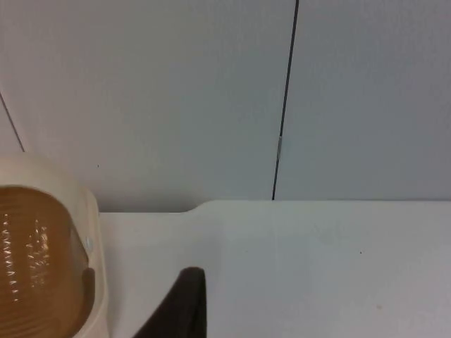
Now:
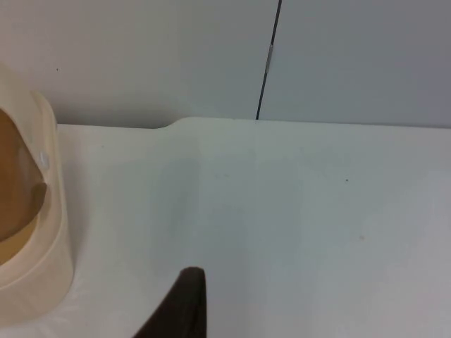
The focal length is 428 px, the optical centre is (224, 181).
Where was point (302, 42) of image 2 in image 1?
[307, 132]
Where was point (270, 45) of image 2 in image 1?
[280, 136]
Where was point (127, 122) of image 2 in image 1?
[157, 207]
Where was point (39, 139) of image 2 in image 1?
[86, 226]
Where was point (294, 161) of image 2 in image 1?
[310, 236]
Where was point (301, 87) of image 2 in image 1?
[310, 170]
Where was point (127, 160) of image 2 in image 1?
[157, 242]
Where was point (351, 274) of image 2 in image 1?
out of view
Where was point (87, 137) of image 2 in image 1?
[121, 223]
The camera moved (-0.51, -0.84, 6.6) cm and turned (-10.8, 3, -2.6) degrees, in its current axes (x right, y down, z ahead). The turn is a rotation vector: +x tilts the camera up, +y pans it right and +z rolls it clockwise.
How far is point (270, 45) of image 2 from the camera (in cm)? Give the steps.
In image 1: (280, 136)
Lens distortion: small
Corrected for the turn = (280, 136) rotated by (10.8, -3, 2.6) degrees = (263, 54)
Shift in y = 54 - 45 = 9 px, too small to triangulate
Depth by eye ~ 56.3 cm
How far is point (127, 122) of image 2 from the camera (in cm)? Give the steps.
In image 1: (157, 207)
Lens distortion: small
Corrected for the turn = (157, 207) rotated by (10.8, -3, 2.6) degrees = (134, 122)
Shift in x = 134 - 127 = 7 px, too small to triangulate
Depth by eye ~ 69.3 cm
